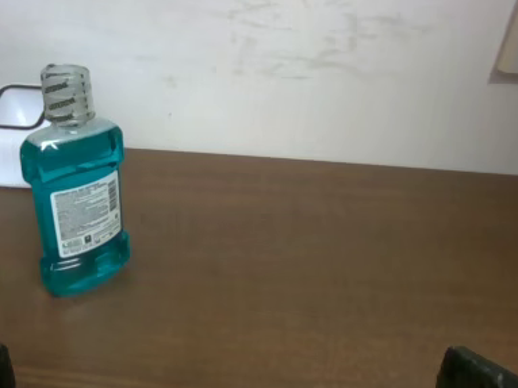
How far away is the bottle from the hand's fingertips? Tell me briefly.
The bottle lies roughly 24.5 centimetres from the fingertips.
